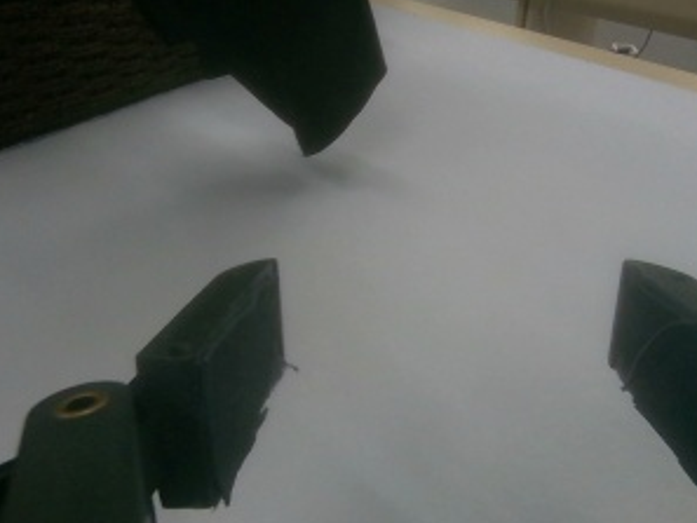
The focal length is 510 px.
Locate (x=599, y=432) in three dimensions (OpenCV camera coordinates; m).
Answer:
(0.090, 0.062, 0.175)

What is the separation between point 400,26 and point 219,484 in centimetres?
51.7

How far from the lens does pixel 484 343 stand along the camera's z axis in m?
0.209

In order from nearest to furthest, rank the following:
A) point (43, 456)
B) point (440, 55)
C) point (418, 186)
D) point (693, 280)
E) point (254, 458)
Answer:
1. point (43, 456)
2. point (693, 280)
3. point (254, 458)
4. point (418, 186)
5. point (440, 55)

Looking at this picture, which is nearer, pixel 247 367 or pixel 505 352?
pixel 247 367

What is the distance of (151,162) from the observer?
0.332 m

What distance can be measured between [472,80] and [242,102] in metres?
0.181

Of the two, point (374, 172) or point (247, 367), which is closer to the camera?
point (247, 367)

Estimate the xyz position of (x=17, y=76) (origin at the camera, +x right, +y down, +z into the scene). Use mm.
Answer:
(-206, -117, 342)

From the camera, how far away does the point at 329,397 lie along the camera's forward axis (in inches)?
7.73

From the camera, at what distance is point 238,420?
0.081 meters

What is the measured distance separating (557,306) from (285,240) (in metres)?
0.138

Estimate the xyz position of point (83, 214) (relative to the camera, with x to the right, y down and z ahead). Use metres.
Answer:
(-0.144, -0.026, 0.295)

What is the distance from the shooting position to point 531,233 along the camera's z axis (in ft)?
0.850

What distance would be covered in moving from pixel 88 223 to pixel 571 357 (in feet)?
0.830

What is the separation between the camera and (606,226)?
0.259 metres

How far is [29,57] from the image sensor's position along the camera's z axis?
0.341m

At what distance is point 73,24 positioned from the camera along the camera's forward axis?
34.8 cm

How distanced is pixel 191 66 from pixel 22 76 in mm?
113

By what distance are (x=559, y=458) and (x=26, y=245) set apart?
27.1cm

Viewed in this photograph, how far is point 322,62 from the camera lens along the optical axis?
0.245m

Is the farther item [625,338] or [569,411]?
[569,411]

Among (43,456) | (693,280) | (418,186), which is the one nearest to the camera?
(43,456)
